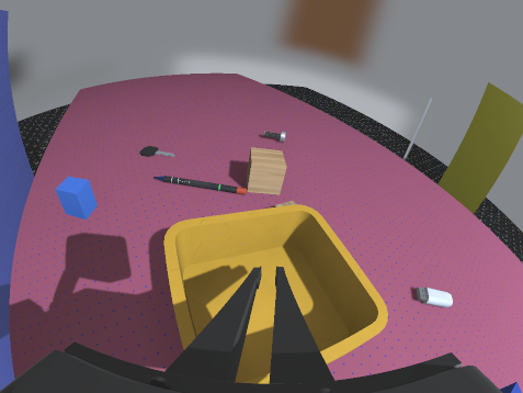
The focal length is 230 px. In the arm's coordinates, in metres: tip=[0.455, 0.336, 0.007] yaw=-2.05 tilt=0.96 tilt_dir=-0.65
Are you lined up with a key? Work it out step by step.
Key: at (152, 152)
Going straight down, the gripper lands at: (262, 293)
Error right in the image ≈ -0.165 m
Error up in the image ≈ 0.180 m
Image right, in the arm's axes = (cos(yaw), sin(yaw)) = (cos(-2.05), sin(-2.05)) = (-0.461, -0.887)
Image up, in the arm's axes = (-sin(yaw), cos(yaw)) = (0.887, -0.461)
Move = error right · image right + error up · image up = -0.165 · (-0.461, -0.887) + 0.180 · (0.887, -0.461) = (0.236, 0.063) m
New position = tip + move = (0.455, 0.336) + (0.236, 0.063) = (0.691, 0.399) m
Distance to move = √(0.236² + 0.063²) = 0.244 m
Lined up (within 0.02 m)? 0.244 ≥ 0.02, so no
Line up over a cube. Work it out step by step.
Cube: at (265, 171)
Going straight down, the gripper lands at: (262, 293)
Error right in the image ≈ -0.006 m
Error up in the image ≈ 0.126 m
Image right, in the arm's axes = (cos(yaw), sin(yaw)) = (cos(-2.05), sin(-2.05)) = (-0.461, -0.887)
Image up, in the arm's axes = (-sin(yaw), cos(yaw)) = (0.887, -0.461)
Move = error right · image right + error up · image up = -0.006 · (-0.461, -0.887) + 0.126 · (0.887, -0.461) = (0.115, -0.053) m
New position = tip + move = (0.455, 0.336) + (0.115, -0.053) = (0.570, 0.283) m
Distance to move = √(0.115² + (-0.053)²) = 0.127 m
Lined up before moving (within 0.02 m)? 0.127 ≥ 0.02, so no
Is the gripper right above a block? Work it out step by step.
Block: at (77, 197)
Going straight down, the gripper lands at: (262, 293)
Error right in the image ≈ -0.183 m
Error up in the image ≈ 0.042 m
Image right, in the arm's axes = (cos(yaw), sin(yaw)) = (cos(-2.05), sin(-2.05)) = (-0.461, -0.887)
Image up, in the arm's axes = (-sin(yaw), cos(yaw)) = (0.887, -0.461)
Move = error right · image right + error up · image up = -0.183 · (-0.461, -0.887) + 0.042 · (0.887, -0.461) = (0.122, 0.143) m
New position = tip + move = (0.455, 0.336) + (0.122, 0.143) = (0.577, 0.479) m
Distance to move = √(0.122² + 0.143²) = 0.188 m
Lined up (within 0.02 m)? 0.188 ≥ 0.02, so no
